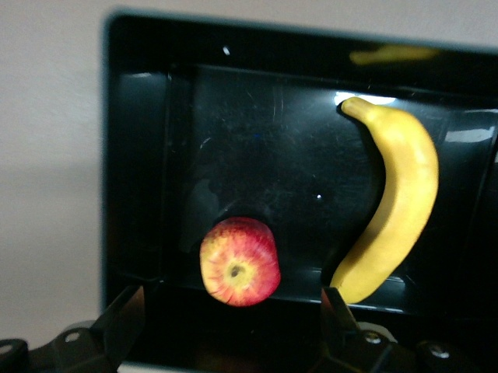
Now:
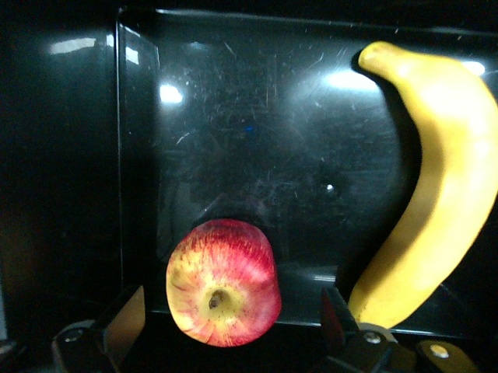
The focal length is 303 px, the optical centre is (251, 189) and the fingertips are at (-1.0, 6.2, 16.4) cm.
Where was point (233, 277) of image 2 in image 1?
[248, 255]
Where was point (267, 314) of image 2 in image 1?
[270, 282]
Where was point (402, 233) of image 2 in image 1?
[370, 232]
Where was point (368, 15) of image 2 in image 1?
[349, 75]
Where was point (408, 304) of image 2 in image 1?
[372, 282]
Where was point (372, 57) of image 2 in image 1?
[350, 106]
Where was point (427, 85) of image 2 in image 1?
[387, 128]
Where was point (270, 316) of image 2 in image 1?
[272, 284]
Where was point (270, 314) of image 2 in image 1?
[272, 282]
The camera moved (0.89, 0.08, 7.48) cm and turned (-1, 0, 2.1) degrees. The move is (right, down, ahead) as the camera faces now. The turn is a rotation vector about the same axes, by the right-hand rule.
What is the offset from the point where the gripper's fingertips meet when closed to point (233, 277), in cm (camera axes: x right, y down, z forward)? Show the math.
Match in image 1: (248, 255)
Lens distortion: small
Corrected for the turn = (248, 255) rotated by (1, 0, -2.1) degrees = (250, 250)
Shift in y = 250 − 277 = -27 px
Pixels from centre = 250 − 189 = 61 px
Depth = (focal length × move down − pixels from centre × move ahead) ÷ shift = (303 × 0.08 − 61 × 7.48) ÷ (-27) = (24.24 − 456.28) ÷ (-27) = -432.04 ÷ (-27) = 16.0 cm
Right of the camera = (x − centre x) × depth ÷ focal length = (233 − 251) × 16.0 ÷ 303 = -1.0 cm
Down from the camera = (y − centre y) × depth ÷ focal length = (277 − 189) × 16.0 ÷ 303 = 4.6 cm
Offset = (right, down, depth) − fingertips = (-1.0, 4.6, 16.0) − (-1.0, 6.2, 16.4) = (0.0, -1.6, -0.4) cm
Would the fingertips close on that exact spot? maybe
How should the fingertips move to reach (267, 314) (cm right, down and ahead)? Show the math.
Match in image 1: (270, 282)
Lens distortion: small
Corrected for the turn = (270, 282) rotated by (1, 0, -2.1) degrees = (273, 275)
Shift in y = 275 − 314 = -39 px
Pixels from centre = 275 − 189 = 86 px
Depth = (focal length × move down − pixels from centre × move ahead) ÷ shift = (303 × 0.08 − 86 × 7.48) ÷ (-39) = (24.24 − 643.28) ÷ (-39) = -619.04 ÷ (-39) = 15.9 cm
Right of the camera = (x − centre x) × depth ÷ focal length = (267 − 251) × 15.9 ÷ 303 = 0.8 cm
Down from the camera = (y − centre y) × depth ÷ focal length = (314 − 189) × 15.9 ÷ 303 = 6.6 cm
Offset = (right, down, depth) − fingertips = (0.8, 6.6, 15.9) − (-1.0, 6.2, 16.4) = (1.8, 0.4, -0.5) cm
Would the fingertips close on that exact spot? yes
